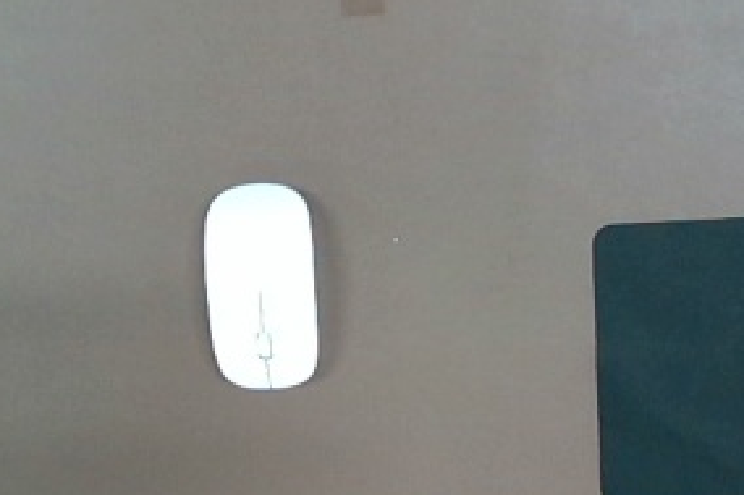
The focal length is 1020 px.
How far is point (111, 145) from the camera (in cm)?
54.6
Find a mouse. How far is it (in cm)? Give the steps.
Position in the image: (258, 229)
Edge pixels: (254, 183), (266, 387)
Apparent size = √((266 - 254)² + (387 - 183)²) = 204 px
True size ≈ 11.3 cm
Depth = focal length · true size / apparent size = 1020 · 11.3 / 204 = 56.5 cm
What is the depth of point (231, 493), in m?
0.58
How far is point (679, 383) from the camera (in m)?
0.57
